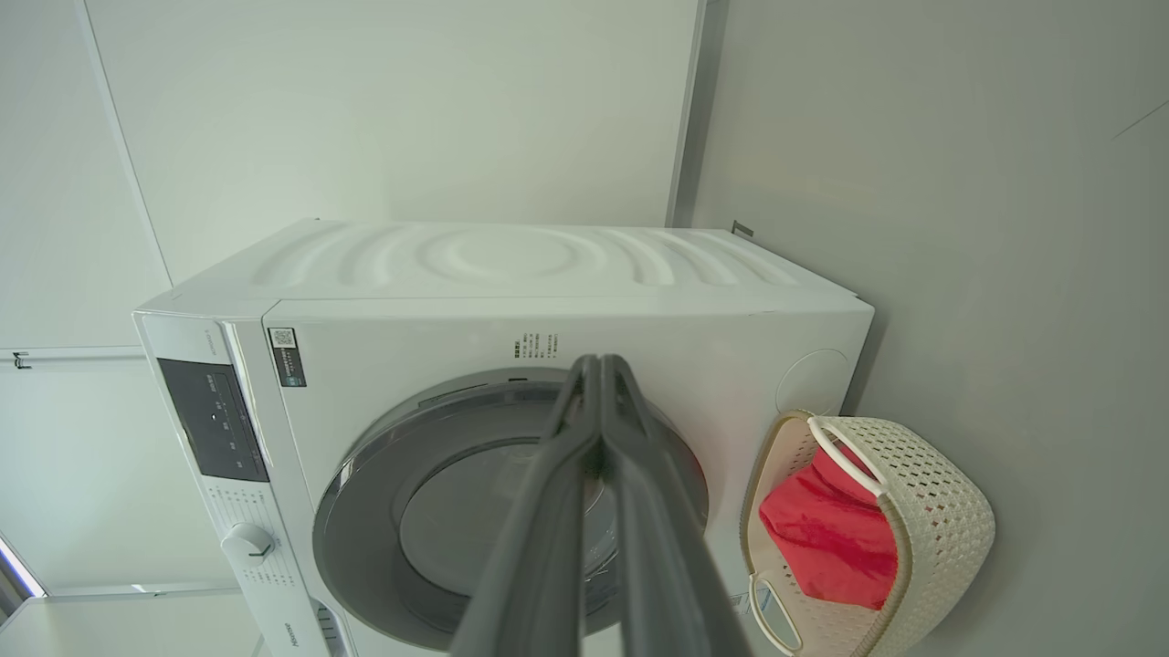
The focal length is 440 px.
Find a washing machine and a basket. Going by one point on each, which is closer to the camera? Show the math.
Washing machine: at (363, 352), depth ≈ 48.1 cm
Basket: at (935, 507), depth ≈ 41.5 cm
Compare the depths: 41.5 < 48.1
Closer to the camera: basket
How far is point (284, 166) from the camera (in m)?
0.959
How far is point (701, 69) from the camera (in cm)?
96.9
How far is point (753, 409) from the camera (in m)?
0.558
